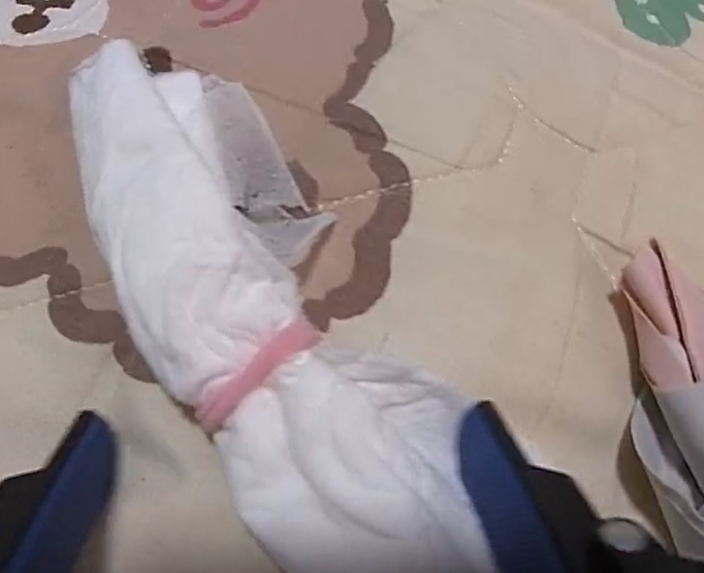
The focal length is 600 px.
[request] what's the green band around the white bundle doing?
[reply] the band is actually pink, and it's cinching the white bundle.
[request] Now find how far pixel <227, 228> is from the spot near <528, 112>. Give it in metres.
[reply] 0.103 m.
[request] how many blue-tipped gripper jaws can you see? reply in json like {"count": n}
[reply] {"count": 2}
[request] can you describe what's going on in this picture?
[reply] a gripper with two dark jaws is reaching over a cream quilted cloth with brown, pink and green printed shapes on it. between the jaws lies a bundle of white tissue-like material cinched with a band. off to the right there's a rolled pink and pale grey item, partly cut off by the edge.
